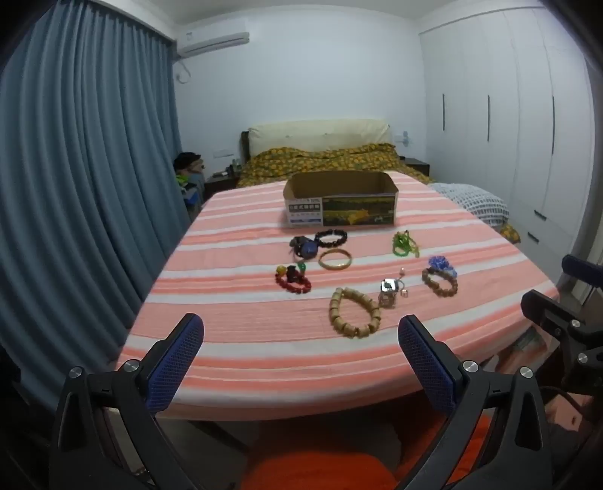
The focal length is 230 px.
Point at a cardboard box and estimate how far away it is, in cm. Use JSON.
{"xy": [334, 198], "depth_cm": 54.3}
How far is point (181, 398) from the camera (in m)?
0.226
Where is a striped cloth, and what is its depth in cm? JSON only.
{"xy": [273, 358], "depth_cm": 28.3}
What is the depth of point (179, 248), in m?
0.560
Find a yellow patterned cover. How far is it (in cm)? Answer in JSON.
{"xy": [277, 164], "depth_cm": 223.3}
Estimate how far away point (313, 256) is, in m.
0.480
